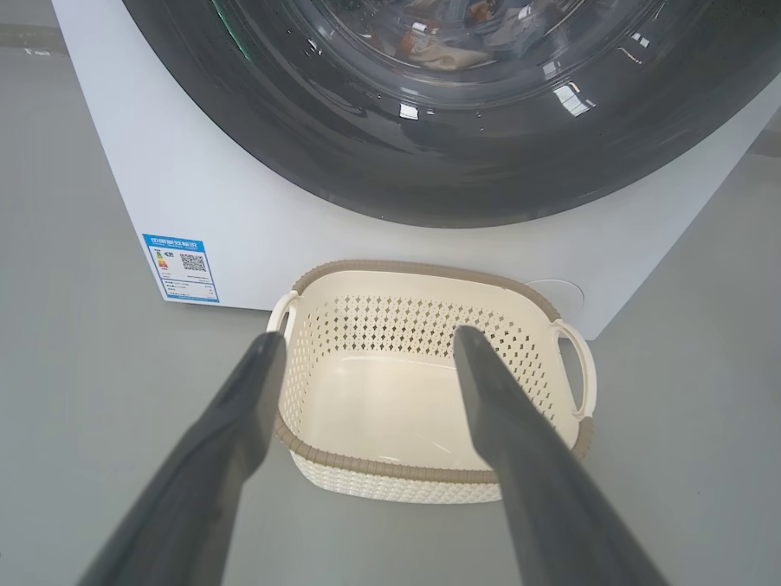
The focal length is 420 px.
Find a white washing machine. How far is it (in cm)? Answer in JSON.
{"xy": [491, 117], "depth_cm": 33.1}
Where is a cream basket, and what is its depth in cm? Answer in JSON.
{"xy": [371, 428], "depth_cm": 46.2}
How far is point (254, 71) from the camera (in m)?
0.295
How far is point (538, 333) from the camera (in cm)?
45.0
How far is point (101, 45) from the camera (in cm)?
30.6
